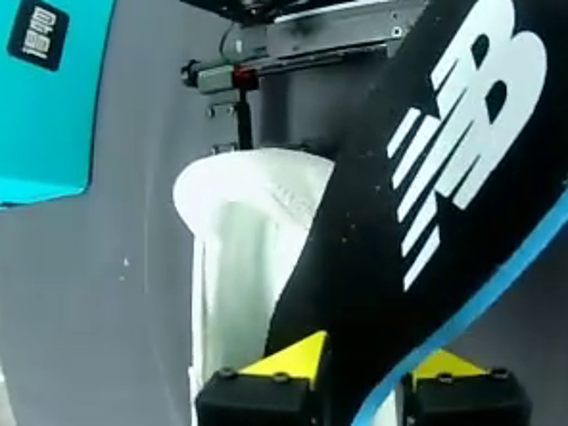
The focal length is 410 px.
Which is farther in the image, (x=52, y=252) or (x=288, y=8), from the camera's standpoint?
(x=52, y=252)

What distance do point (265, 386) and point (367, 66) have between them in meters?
0.190

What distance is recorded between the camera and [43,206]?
0.379 meters

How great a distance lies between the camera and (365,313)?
0.326ft

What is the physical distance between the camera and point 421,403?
7.6cm

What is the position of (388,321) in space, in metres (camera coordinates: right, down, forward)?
(0.023, 0.025, 0.089)

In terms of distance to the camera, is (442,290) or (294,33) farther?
(294,33)

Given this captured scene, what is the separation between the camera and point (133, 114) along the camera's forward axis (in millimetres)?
311

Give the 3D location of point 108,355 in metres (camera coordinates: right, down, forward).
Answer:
(-0.158, 0.124, 0.317)

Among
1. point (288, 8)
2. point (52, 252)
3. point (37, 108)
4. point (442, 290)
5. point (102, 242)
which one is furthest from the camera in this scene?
point (52, 252)

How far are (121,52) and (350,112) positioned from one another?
0.766 feet

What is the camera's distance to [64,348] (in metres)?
0.354

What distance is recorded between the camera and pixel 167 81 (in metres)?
0.295

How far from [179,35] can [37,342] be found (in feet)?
1.187

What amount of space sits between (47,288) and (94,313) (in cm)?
9.5

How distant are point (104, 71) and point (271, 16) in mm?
236

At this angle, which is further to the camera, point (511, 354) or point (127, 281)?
point (127, 281)

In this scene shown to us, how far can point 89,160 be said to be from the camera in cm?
33.1

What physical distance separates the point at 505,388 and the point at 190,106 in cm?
26.4

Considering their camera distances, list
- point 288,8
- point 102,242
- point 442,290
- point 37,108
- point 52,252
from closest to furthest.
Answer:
point 442,290, point 288,8, point 37,108, point 102,242, point 52,252

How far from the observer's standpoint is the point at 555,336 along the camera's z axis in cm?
16.6

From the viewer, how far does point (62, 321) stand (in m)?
0.355

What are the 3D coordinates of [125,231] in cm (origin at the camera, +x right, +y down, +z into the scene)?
(-12.7, 1.5, 30.7)
